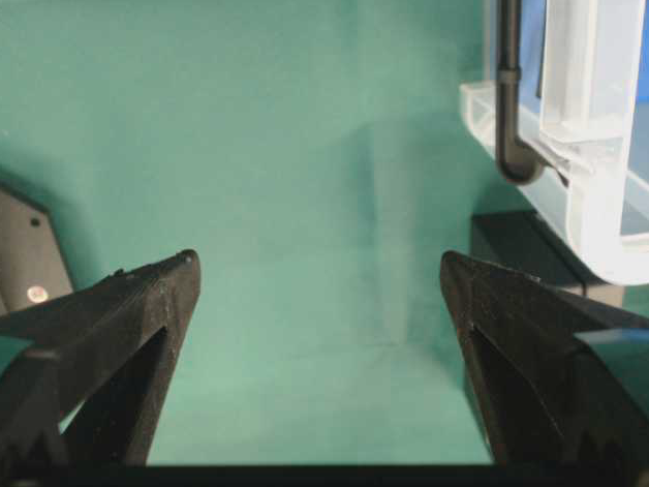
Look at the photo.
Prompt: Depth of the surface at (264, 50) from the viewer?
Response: 35.0 centimetres

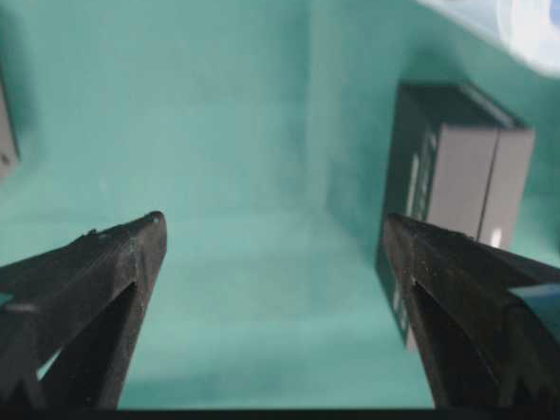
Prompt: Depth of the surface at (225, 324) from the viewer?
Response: 46.8 centimetres

